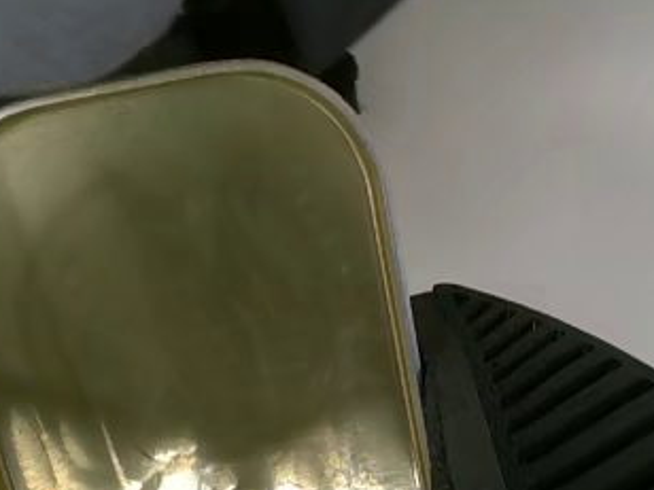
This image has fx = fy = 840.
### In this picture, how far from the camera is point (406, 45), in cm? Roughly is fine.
It's 24 cm away.

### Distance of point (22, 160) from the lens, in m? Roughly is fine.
About 0.09 m from the camera.

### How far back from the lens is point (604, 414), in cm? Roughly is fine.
It's about 9 cm away.

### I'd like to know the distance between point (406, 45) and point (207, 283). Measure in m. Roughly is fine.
It comes to 0.16 m.

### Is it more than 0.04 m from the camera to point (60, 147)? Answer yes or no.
Yes.

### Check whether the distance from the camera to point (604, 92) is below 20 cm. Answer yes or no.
No.

